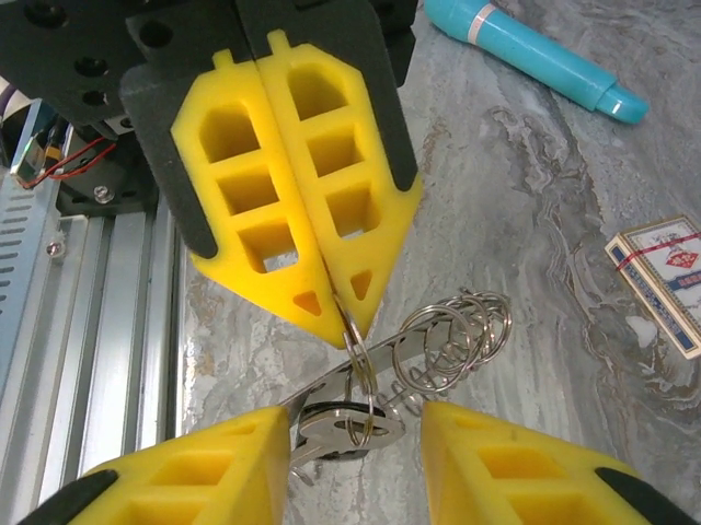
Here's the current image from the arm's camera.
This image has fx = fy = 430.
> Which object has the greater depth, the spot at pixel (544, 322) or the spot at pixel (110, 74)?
Farther: the spot at pixel (544, 322)
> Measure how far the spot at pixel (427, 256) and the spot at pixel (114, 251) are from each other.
Approximately 221 mm.
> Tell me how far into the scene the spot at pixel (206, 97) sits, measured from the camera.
Roughly 82 mm.
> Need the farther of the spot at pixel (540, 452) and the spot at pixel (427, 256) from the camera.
I'd go with the spot at pixel (427, 256).
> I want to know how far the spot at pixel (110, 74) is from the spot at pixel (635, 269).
Just about 313 mm.
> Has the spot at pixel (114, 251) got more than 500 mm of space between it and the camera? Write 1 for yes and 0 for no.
0
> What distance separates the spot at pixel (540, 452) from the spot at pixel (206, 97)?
The distance is about 86 mm.
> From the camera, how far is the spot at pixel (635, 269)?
Looks like 285 mm.
